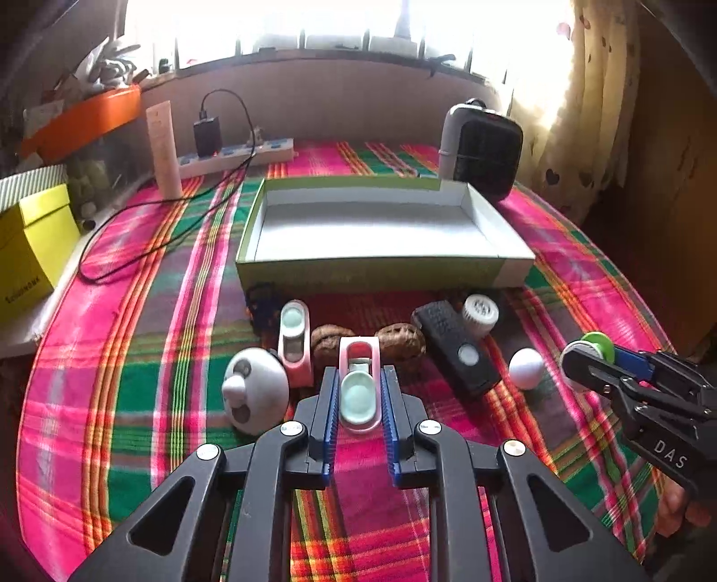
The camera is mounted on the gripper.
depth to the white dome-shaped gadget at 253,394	12.3 cm
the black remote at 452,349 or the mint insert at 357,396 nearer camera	the mint insert
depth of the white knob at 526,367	14.6 cm
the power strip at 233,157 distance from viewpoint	37.0 cm
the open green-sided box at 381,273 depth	19.0 cm
